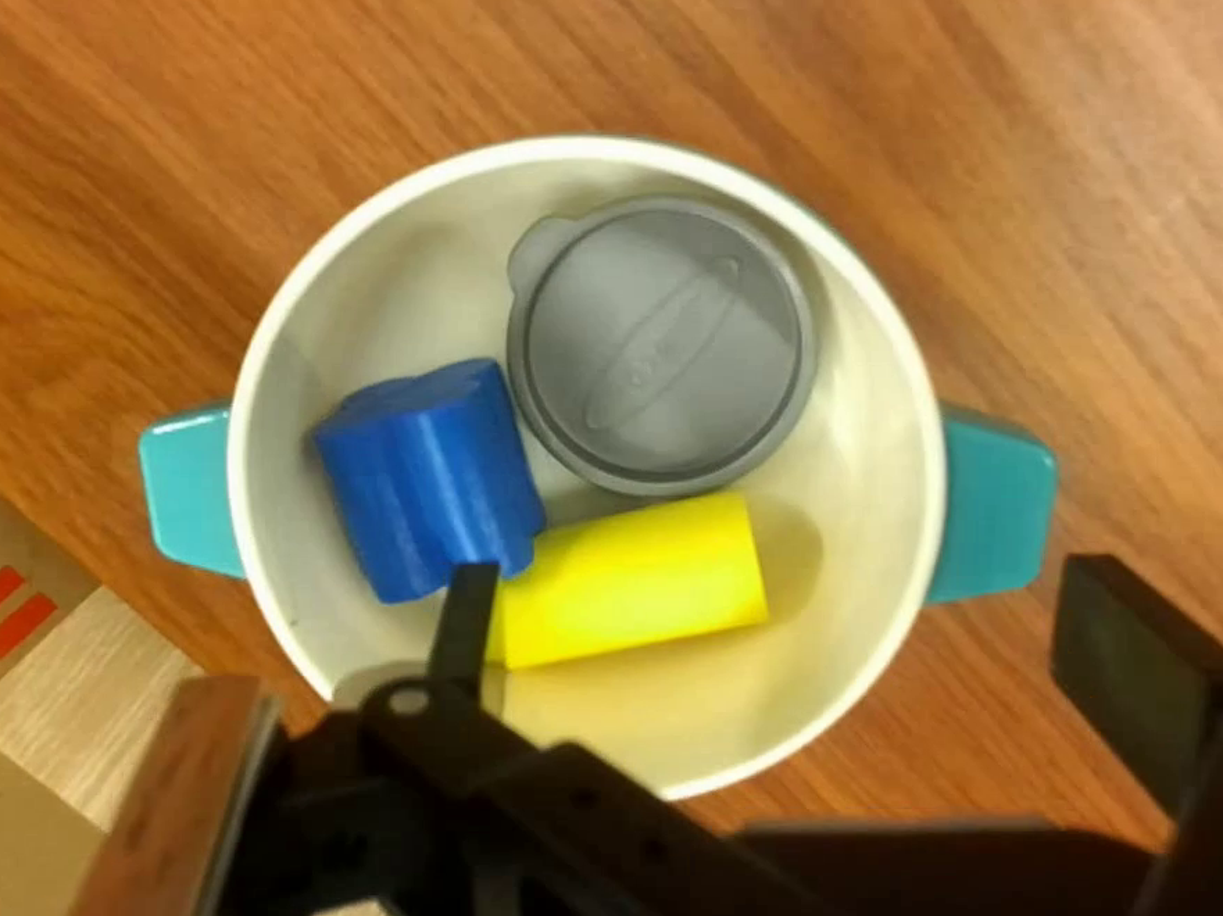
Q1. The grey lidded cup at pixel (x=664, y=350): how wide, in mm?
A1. 66 mm

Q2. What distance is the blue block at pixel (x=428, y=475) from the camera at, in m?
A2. 0.200 m

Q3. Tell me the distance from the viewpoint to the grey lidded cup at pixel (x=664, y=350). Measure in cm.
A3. 21.9 cm

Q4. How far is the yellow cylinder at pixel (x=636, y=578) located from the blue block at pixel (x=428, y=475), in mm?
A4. 48 mm

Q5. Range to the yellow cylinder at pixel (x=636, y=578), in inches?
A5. 8.3 in

